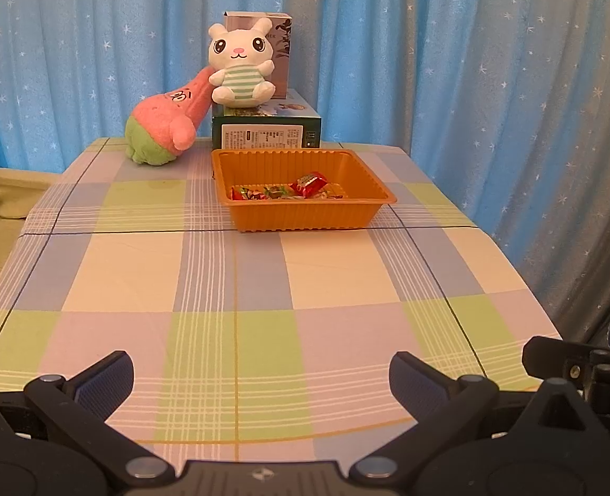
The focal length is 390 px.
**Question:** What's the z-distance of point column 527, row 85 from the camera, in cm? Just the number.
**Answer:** 91.4

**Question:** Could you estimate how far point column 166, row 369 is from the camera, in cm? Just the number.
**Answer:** 38.5

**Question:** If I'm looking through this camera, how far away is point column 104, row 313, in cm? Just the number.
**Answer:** 43.2

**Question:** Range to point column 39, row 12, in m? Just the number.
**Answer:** 0.872

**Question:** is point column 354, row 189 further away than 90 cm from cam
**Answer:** nope

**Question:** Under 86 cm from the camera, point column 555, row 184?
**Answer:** nope

